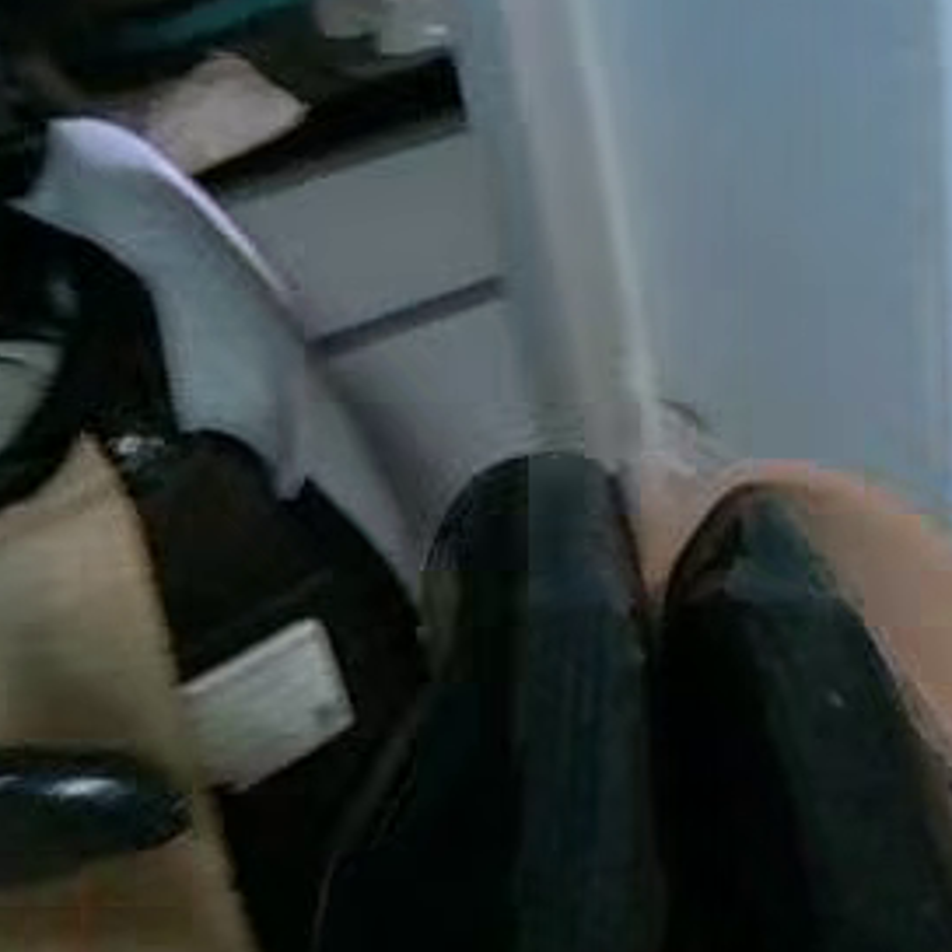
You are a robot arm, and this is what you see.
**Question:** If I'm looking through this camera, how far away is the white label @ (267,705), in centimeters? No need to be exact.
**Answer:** That's 48cm.

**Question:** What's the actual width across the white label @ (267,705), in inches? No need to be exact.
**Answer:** That'd be about 2in.

